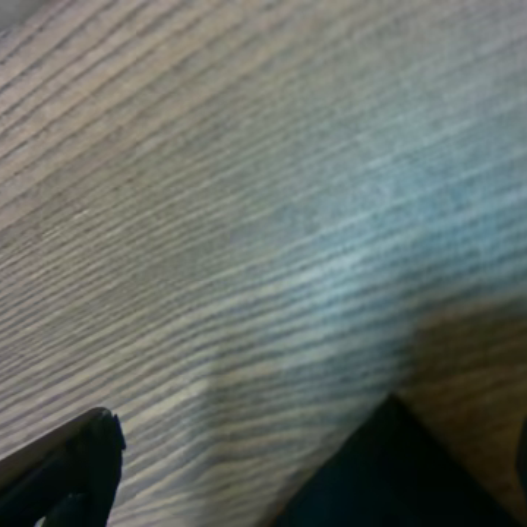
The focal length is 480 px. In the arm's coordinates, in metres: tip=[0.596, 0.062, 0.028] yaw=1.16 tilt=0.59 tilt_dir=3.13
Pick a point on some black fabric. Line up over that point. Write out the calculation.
Black fabric: pixel (393, 482)
Spot straight below the gripper: (349, 406)
Offset right in the picture ~ 0.012 m
Offset up in the picture ~ -0.018 m
Picture right, in the arm's axes = (cos(yaw), sin(yaw)) = (cos(1.16), sin(1.16)) = (0.399, 0.917)
Picture up, in the arm's axes = (-sin(yaw), cos(yaw)) = (-0.917, 0.399)
Move = offset right * picture right + offset up * picture up = 0.012 * (0.399, 0.917) + (-0.018) * (-0.917, 0.399) = (0.021, 0.004) m
Target = tip + move = (0.596, 0.062) + (0.021, 0.004) = (0.617, 0.066) m
Distance to move = sqrt(0.021**2 + 0.004**2) = 0.021 m
Lined up before the move (within 0.02 m)? 0.021 >= 0.02, so no
